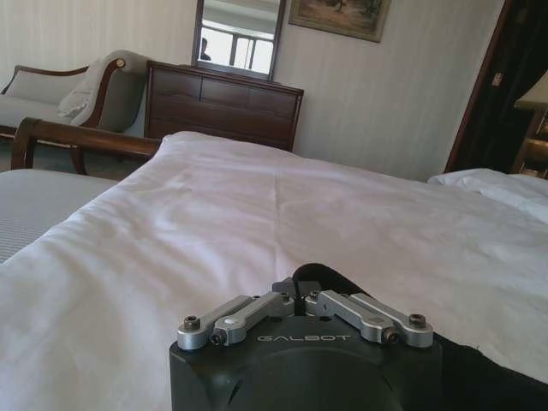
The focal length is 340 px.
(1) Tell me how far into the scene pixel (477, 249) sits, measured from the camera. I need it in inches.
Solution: around 23.1 in
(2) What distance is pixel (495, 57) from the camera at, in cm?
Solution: around 286.0 cm
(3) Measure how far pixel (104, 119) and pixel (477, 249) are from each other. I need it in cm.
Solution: around 246.5 cm
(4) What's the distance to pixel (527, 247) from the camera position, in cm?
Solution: around 61.3 cm
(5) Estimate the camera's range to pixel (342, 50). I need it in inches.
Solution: around 114.5 in
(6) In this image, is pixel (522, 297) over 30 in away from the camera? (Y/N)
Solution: N
